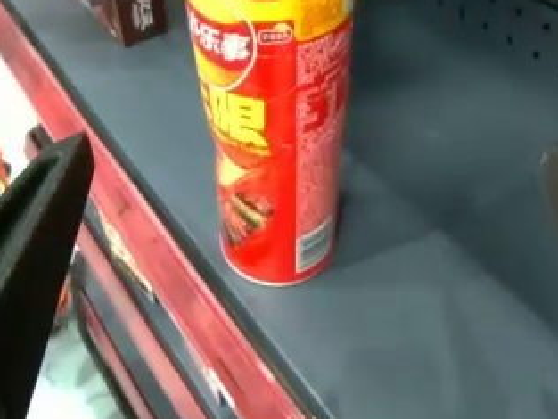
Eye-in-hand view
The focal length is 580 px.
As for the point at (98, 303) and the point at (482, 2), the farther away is the point at (98, 303).
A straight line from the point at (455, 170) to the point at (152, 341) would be 507 millimeters long.
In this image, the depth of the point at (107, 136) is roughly 425 millimeters.
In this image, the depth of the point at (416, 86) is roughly 437 millimeters.
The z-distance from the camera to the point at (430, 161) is 389 millimeters.
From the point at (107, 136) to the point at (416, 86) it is 233 millimeters.
